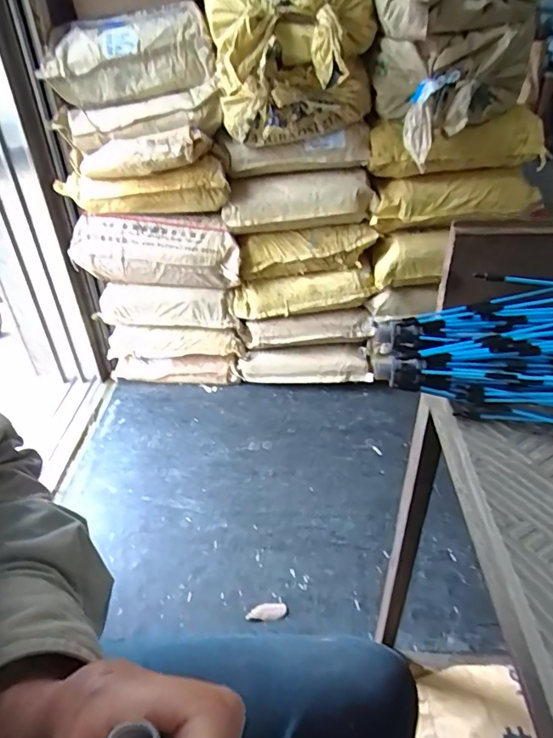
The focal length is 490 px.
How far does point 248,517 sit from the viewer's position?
1194mm

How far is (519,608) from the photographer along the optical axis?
9.97 inches

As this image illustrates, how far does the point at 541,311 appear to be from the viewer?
0.39 metres

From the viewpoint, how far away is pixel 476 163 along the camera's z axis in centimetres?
125.7

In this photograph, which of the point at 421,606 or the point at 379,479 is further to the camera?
the point at 379,479

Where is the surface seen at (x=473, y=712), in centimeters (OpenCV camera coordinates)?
(29.0, 50.5, 70.6)

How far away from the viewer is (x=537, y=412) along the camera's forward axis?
35.3 cm

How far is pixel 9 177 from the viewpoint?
1.24 meters

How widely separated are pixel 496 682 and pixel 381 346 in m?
0.94

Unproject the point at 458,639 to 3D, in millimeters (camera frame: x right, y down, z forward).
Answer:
(357, 534, 949)

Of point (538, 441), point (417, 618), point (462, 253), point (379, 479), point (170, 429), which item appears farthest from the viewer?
point (170, 429)

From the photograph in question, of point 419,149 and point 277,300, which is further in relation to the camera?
point 277,300

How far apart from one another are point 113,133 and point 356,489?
1.06 meters

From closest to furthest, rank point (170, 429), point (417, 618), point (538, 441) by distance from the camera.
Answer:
point (538, 441) → point (417, 618) → point (170, 429)

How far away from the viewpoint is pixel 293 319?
1468mm

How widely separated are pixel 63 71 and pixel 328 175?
0.65 m

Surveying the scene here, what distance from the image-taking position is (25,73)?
3.682 ft

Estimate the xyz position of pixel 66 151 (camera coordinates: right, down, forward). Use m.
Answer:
(-0.519, -0.535, 1.223)

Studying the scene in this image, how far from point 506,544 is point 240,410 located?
1.25 meters

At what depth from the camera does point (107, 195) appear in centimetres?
126.9

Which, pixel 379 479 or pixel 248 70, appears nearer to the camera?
pixel 248 70

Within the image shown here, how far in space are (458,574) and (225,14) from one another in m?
1.30

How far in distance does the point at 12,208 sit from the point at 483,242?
1.26 meters
